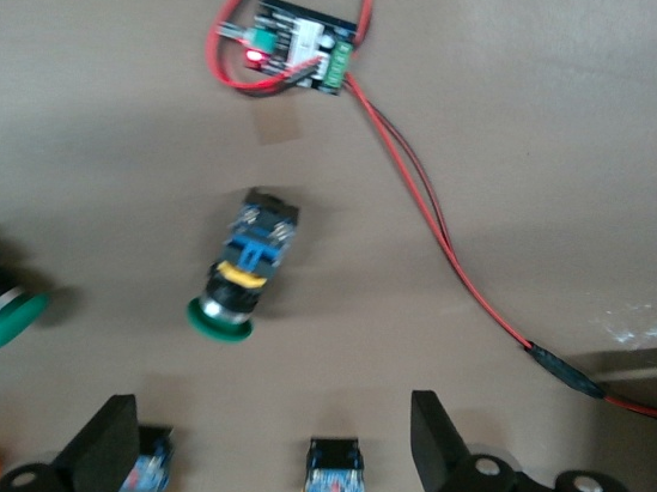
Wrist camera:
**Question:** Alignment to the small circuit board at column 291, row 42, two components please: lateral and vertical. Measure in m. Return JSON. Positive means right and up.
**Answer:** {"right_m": 0.003, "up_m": 0.145}

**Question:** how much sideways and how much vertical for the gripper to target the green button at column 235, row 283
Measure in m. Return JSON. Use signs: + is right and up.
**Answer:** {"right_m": -0.026, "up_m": 0.027}

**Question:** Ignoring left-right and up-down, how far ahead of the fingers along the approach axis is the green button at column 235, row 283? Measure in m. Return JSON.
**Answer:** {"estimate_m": 0.076}

